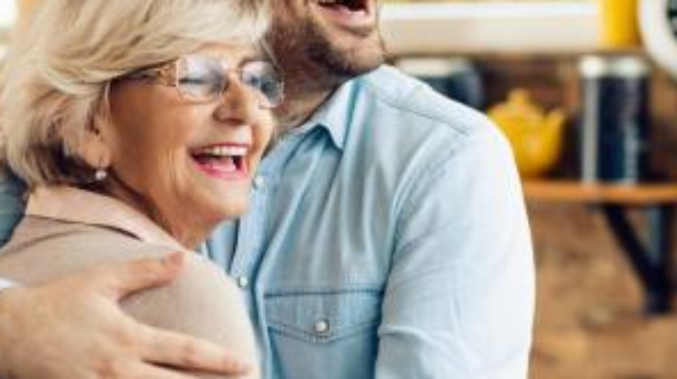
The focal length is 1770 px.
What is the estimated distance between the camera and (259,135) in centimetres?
147

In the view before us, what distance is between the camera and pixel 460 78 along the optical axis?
312 cm

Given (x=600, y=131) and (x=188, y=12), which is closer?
(x=188, y=12)

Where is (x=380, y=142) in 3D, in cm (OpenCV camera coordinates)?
(4, -4, 159)

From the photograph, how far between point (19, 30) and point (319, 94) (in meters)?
0.29

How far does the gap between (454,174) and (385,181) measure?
6cm

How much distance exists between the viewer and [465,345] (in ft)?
4.70

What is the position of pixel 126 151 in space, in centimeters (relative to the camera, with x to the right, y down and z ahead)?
(-17, -3, 145)

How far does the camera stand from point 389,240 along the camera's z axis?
1524 millimetres

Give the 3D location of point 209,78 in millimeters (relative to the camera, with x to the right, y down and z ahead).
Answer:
(-105, -90, 1430)

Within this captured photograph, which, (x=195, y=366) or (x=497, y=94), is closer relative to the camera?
(x=195, y=366)

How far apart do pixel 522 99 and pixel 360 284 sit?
1.65 metres

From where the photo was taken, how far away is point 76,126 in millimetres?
1447

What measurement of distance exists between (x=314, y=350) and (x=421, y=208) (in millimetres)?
152

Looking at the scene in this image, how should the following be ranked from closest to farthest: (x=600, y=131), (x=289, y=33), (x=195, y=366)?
(x=195, y=366), (x=289, y=33), (x=600, y=131)

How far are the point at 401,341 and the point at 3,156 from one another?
0.39 meters

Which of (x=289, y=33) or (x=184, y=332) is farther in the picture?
(x=289, y=33)

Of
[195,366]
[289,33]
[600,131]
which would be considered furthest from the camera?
[600,131]

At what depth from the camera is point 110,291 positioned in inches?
52.2

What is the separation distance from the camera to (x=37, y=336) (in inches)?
52.0

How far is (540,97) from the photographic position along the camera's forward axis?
3191 mm

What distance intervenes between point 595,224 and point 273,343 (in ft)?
5.49

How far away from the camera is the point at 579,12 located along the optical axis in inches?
125
